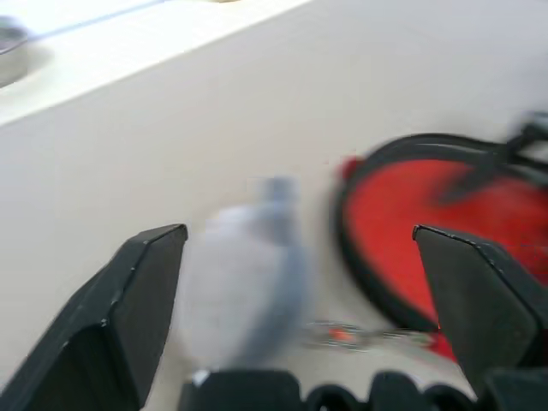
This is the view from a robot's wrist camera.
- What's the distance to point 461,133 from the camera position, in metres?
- About 0.321 metres.
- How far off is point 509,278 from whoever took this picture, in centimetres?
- About 6.8 centimetres.
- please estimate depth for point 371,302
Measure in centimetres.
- About 21.1 centimetres.
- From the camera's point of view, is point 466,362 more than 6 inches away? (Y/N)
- N.
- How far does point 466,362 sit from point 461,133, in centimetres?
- About 29.7 centimetres.
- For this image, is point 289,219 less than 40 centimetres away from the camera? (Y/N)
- Y.
